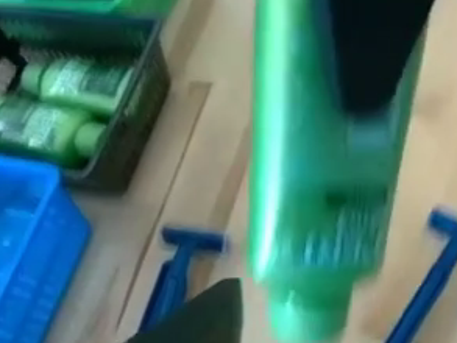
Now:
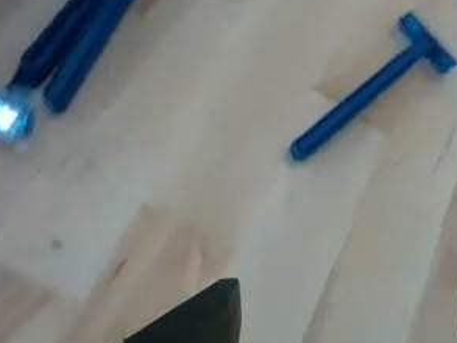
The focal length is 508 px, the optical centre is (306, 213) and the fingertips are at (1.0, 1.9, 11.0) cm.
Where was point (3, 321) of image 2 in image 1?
out of view
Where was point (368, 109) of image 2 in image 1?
[420, 332]
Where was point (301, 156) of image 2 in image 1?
out of view
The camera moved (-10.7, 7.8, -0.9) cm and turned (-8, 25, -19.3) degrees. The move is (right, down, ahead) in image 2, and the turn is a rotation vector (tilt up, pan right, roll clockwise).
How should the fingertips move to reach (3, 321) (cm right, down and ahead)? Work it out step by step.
Match in image 1: out of view, so can't triangulate
Depth ≈ 18.1 cm
Right of the camera = (x - centre x) * depth / focal length = (3 - 306) * 18.1 / 508 = -10.8 cm
Down from the camera = (y - centre y) * depth / focal length = (321 - 213) * 18.1 / 508 = 3.8 cm
From the fingertips = (right, down, depth) - fingertips = (-10.8, 3.8, 18.1) - (1.0, 1.9, 11.0) = (-11.8, 1.9, 7.1) cm
Between the fingers? no
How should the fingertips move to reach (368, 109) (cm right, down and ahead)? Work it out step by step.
Match in image 1: (420, 332)
Lens distortion: small
Corrected for the turn = (420, 332) rotated by (8, -25, 19.3) degrees = (165, 253)
Shift in x = 165 - 368 = -203 px
Pixels from centre = 165 - 306 = -141 px
Depth = (focal length * move right - pixels from centre * move ahead) / shift = (508 * (-10.7) - (-141) * (-0.9)) / (-203) = (-5435.6 - 126.9) / (-203) = -5562.5 / (-203) = 27.4 cm
Right of the camera = (x - centre x) * depth / focal length = (368 - 306) * 27.4 / 508 = 3.3 cm
Down from the camera = (y - centre y) * depth / focal length = (109 - 213) * 27.4 / 508 = -5.6 cm
From the fingertips = (right, down, depth) - fingertips = (3.3, -5.6, 27.4) - (1.0, 1.9, 11.0) = (2.3, -7.5, 16.4) cm
Between the fingers? no
